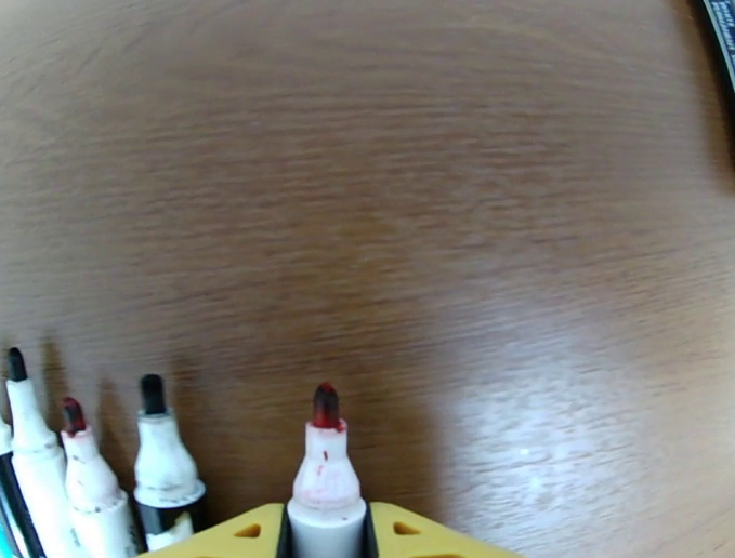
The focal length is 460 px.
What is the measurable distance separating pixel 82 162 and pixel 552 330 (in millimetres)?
107

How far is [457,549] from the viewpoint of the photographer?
0.068 m

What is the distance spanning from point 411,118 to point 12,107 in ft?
0.323

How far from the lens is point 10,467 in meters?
0.076

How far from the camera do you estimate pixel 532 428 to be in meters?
0.090

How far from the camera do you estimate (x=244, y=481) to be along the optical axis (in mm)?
89

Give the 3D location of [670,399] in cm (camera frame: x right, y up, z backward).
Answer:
(7.6, -2.9, -9.1)

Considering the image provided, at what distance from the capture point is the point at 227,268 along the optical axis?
3.37 inches

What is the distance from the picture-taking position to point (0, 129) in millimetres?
82

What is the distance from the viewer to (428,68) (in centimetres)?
8.4

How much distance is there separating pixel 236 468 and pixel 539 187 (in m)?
0.086

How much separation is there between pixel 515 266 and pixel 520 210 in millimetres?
11

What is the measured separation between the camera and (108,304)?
0.280 feet

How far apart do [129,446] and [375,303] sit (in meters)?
0.064

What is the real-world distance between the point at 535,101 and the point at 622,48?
0.033 m

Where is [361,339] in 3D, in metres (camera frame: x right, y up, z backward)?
(-0.001, -0.011, -0.087)

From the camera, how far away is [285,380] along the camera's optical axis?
3.44 inches

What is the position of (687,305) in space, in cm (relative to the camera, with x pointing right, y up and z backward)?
(7.9, -0.6, -8.9)
